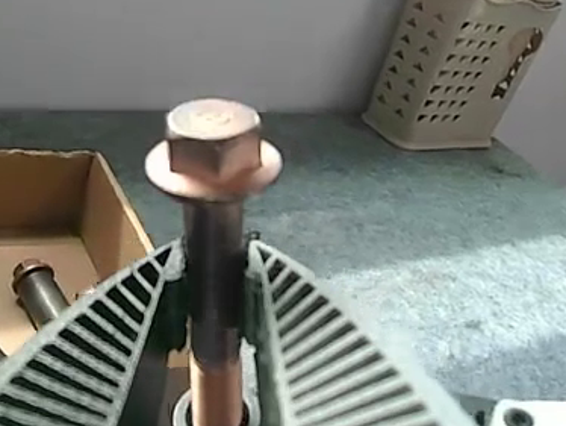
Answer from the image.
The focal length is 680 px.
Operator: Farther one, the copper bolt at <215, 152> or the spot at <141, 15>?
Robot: The spot at <141, 15> sits farther back.
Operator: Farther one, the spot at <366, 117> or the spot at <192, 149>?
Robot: The spot at <366, 117> sits farther back.
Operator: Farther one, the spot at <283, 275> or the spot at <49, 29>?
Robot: The spot at <49, 29> sits farther back.
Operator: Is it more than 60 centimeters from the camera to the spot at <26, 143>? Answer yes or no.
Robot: No
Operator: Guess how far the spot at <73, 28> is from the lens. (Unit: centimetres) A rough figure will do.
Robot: Estimated at 46 centimeters.
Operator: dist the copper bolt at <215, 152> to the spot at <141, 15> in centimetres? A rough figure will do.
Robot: Estimated: 42 centimeters.
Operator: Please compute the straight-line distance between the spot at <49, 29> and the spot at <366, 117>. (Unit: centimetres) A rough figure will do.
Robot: approx 33 centimeters
